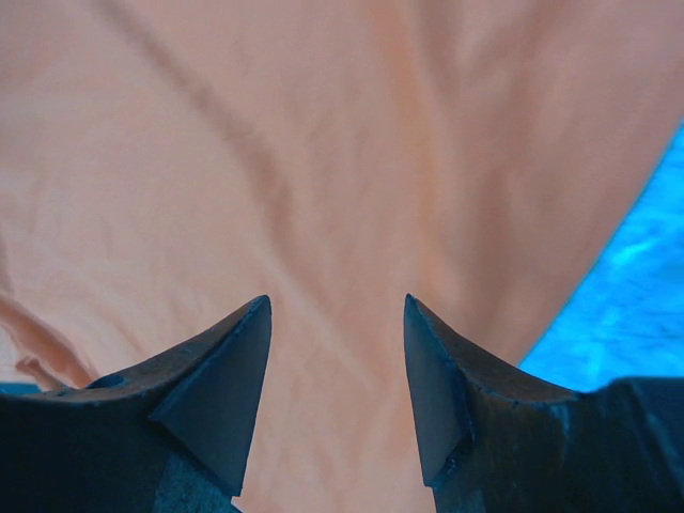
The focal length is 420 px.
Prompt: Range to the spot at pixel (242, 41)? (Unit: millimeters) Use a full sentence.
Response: In this image, the depth of the spot at pixel (242, 41) is roughly 232 millimeters.

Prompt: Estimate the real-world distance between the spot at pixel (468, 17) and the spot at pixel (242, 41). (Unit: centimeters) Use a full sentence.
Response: The estimated distance from the spot at pixel (242, 41) to the spot at pixel (468, 17) is 12.2 centimeters.

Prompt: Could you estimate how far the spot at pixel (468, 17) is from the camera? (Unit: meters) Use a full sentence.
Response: The estimated depth of the spot at pixel (468, 17) from the camera is 0.189 meters.

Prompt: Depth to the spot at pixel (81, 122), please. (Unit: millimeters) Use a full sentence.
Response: From the viewpoint of this photo, the spot at pixel (81, 122) is 295 millimeters away.

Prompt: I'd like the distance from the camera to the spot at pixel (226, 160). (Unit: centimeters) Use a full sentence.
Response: In camera coordinates, the spot at pixel (226, 160) has a depth of 25.9 centimeters.

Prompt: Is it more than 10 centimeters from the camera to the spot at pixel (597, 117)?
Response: yes

